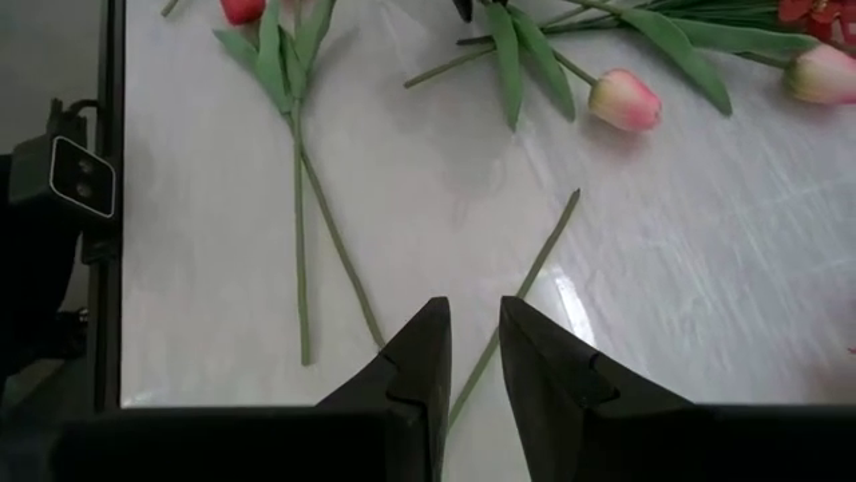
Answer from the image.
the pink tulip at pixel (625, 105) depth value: 26.1 cm
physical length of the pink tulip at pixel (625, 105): 4.4 cm
